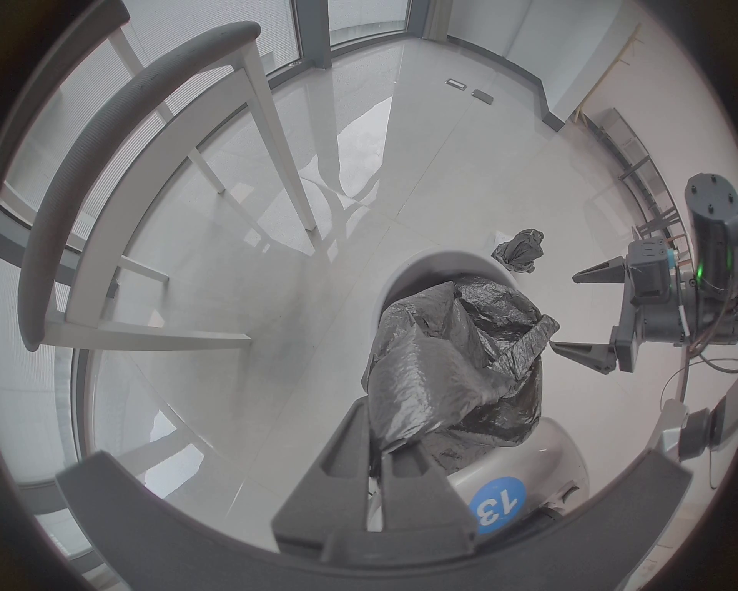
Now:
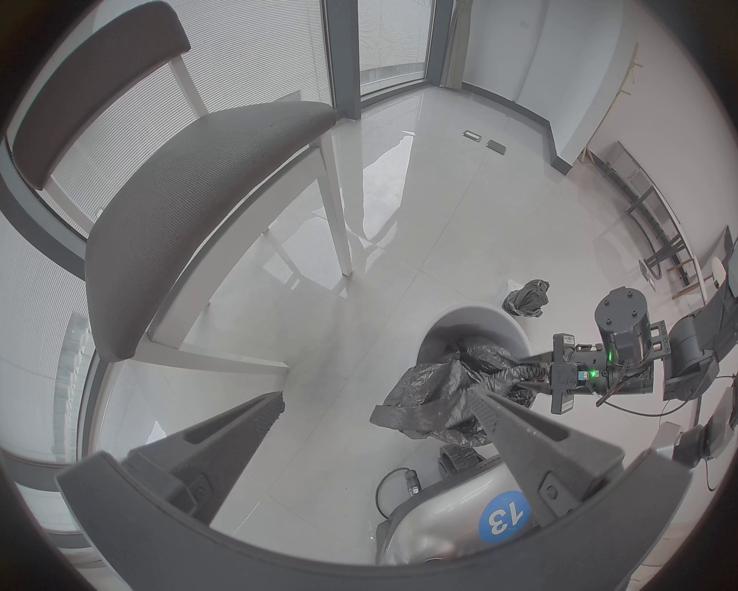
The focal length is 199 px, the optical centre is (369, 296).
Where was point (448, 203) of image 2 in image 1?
[428, 149]
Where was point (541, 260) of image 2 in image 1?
[533, 214]
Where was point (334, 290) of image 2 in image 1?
[297, 248]
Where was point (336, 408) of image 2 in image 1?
[305, 380]
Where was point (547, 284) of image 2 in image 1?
[541, 234]
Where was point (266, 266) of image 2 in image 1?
[224, 230]
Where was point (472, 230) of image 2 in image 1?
[456, 178]
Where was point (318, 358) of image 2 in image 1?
[282, 326]
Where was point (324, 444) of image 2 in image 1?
[296, 421]
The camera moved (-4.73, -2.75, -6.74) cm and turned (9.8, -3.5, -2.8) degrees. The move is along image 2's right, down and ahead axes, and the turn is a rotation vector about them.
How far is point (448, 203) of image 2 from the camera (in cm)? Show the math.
Match in image 1: (428, 149)
Lens distortion: too large to triangulate
Depth by eye ≈ 71.1 cm
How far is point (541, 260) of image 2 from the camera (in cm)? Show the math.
Match in image 1: (533, 214)
Lens distortion: too large to triangulate
Depth by eye ≈ 62.3 cm
